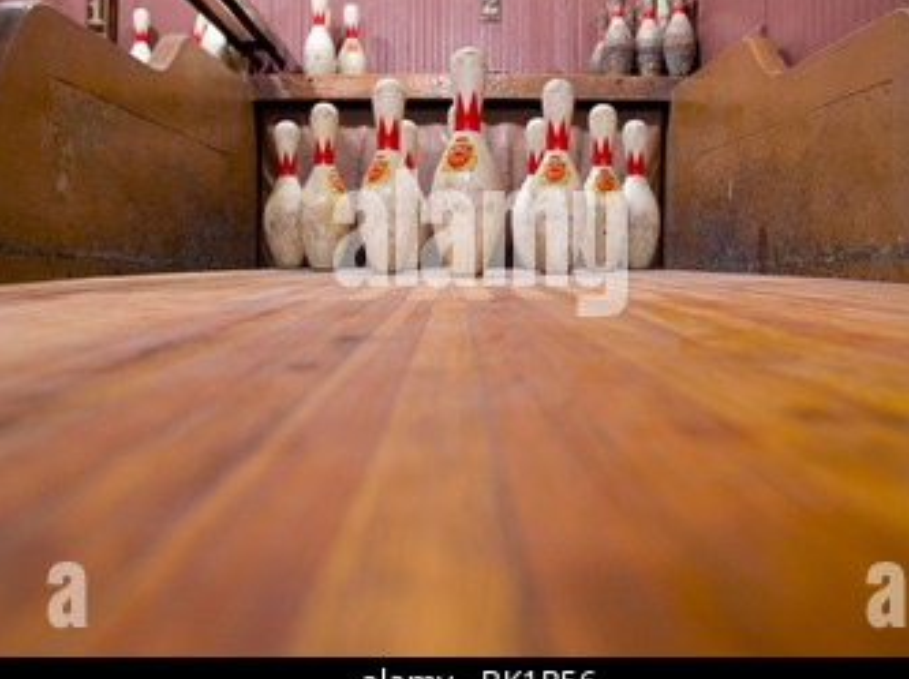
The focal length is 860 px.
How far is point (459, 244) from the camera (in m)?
1.566
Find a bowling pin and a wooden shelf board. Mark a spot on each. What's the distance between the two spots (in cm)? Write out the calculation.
Bowling pin: pixel (468, 175), depth ~ 163.1 cm
Wooden shelf board: pixel (443, 85), depth ~ 256.7 cm
Difference across the image ~ 38.8 cm
Depth difference = 256.7 - 163.1 = 93.6 cm
Distance = sqrt(difference across the image**2 + depth difference**2) = sqrt(38.8**2 + 93.6**2) = 101.3 cm
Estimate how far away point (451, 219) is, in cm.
159.5
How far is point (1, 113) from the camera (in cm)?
154.6
